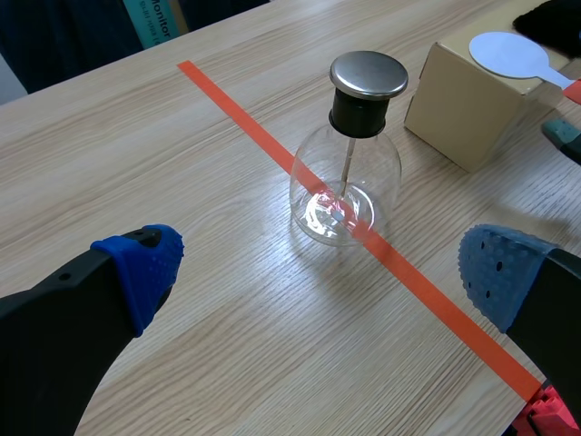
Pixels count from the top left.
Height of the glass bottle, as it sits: 6.1 inches.
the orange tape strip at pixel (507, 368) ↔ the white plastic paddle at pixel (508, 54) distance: 10.6 inches.
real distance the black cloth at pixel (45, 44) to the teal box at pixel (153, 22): 6.0 inches.
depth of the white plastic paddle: 12.6 inches.
